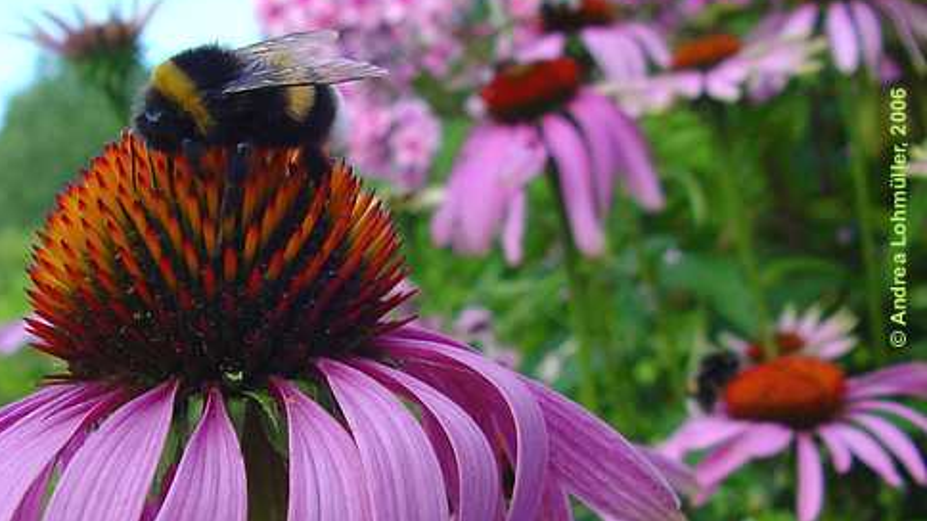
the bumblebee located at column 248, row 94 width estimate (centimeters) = 1.0
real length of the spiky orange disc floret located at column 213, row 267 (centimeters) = 3.5
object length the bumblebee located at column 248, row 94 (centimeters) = 2.5
